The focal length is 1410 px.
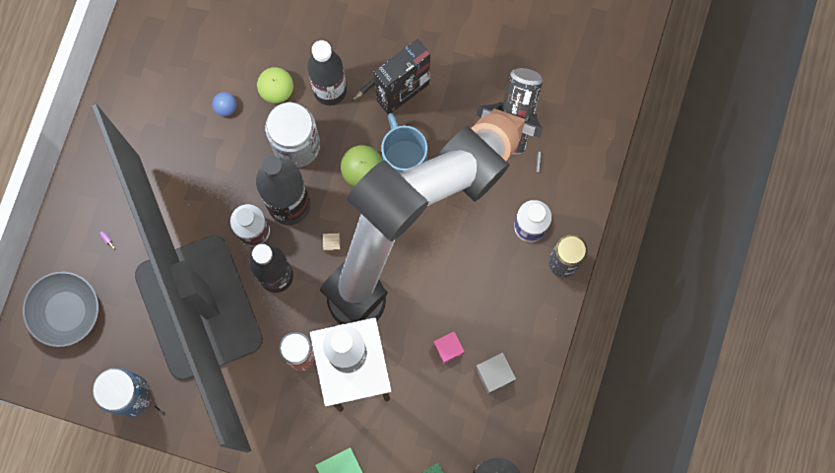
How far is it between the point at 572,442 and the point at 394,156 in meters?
1.13

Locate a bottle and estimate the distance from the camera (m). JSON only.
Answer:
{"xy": [250, 225], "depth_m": 2.372}

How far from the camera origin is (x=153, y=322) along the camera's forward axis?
244.8 centimetres

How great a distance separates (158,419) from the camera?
95.60 inches

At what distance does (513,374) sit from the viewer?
239.2 cm

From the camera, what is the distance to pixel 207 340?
233.9cm

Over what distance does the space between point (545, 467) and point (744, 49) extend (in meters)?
1.17

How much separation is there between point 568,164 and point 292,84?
0.51m

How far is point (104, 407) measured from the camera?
229.8cm

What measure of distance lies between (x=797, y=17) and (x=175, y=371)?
1.18 meters

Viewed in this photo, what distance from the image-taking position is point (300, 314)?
246.1 centimetres

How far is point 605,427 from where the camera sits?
3009mm

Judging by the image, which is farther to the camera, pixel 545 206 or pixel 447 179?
pixel 545 206

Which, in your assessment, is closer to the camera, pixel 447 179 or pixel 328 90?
pixel 447 179

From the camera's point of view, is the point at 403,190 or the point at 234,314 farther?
the point at 234,314

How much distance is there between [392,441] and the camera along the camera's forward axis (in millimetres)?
2422

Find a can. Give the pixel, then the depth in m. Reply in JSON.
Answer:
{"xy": [567, 255], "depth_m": 2.344}

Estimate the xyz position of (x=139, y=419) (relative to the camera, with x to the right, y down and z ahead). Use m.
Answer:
(-0.477, 0.313, 2.428)

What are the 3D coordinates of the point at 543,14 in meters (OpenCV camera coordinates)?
(0.227, -0.402, 2.559)
